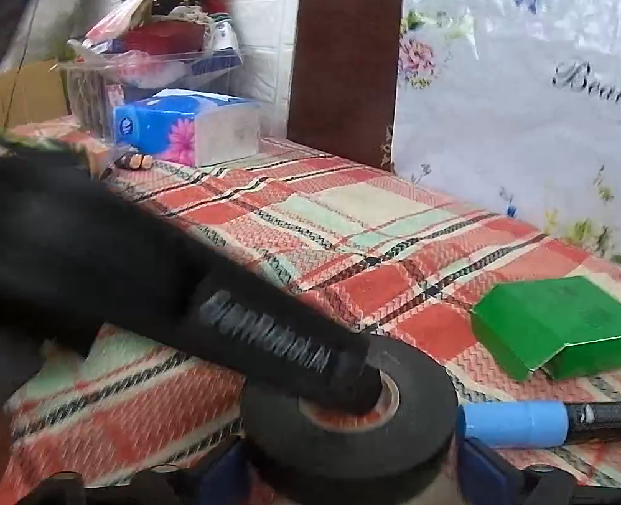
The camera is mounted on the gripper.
**How far away does the surface at 499,44 sit from the point where this was shot (cm)? Return JSON.**
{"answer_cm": 32.9}

**Need to know the nearer one: the surface at 27,106 or the surface at 388,40. Return JSON.**
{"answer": "surface at 388,40"}

**Has the surface at 219,423 got more than 20 centimetres of space between it and the camera? Return JSON.**
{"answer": false}

**Say how far the surface at 346,474 is from the surface at 499,44. I need it in cm. Return JSON.**
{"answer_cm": 34.6}

**In the actual world, the surface at 27,106 is how far from the surface at 322,124 (cm)? Return JSON.**
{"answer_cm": 68.8}

**Which is at a greater distance from the camera, the surface at 346,474 or the surface at 167,202? Return JSON.**
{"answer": "surface at 167,202"}

**How far apart, point to point, are the surface at 388,40 and the surface at 167,202 (cm)? Return JSON.**
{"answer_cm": 25.2}

